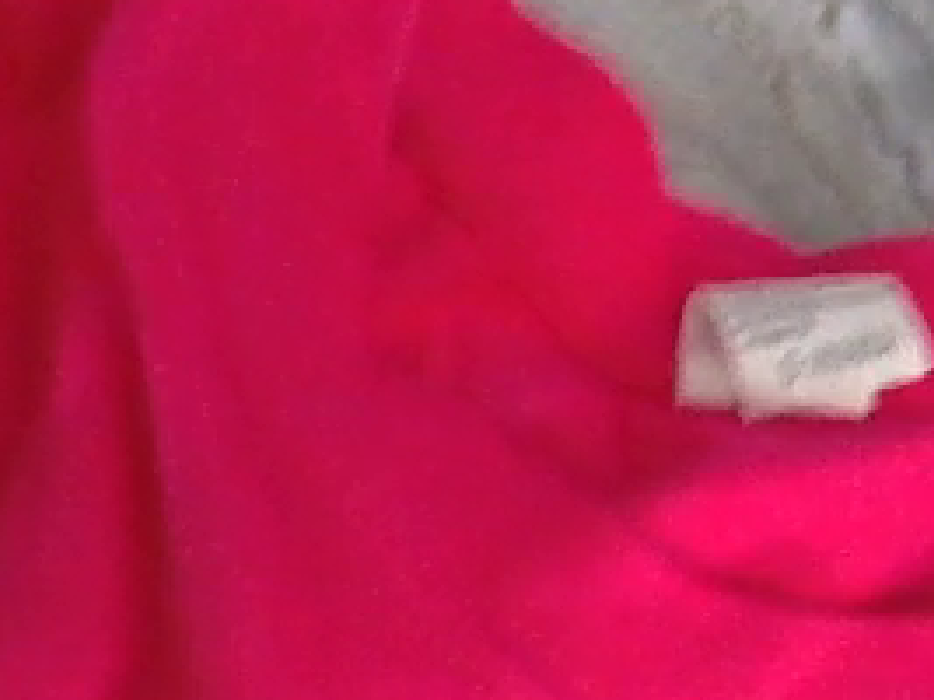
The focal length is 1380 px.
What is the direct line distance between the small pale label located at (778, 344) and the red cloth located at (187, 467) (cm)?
~7.8 cm

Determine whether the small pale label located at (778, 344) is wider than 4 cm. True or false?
False

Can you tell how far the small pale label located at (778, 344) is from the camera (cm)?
~17.5 cm

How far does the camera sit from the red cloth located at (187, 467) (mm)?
~145 mm

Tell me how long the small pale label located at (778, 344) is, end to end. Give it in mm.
~32 mm

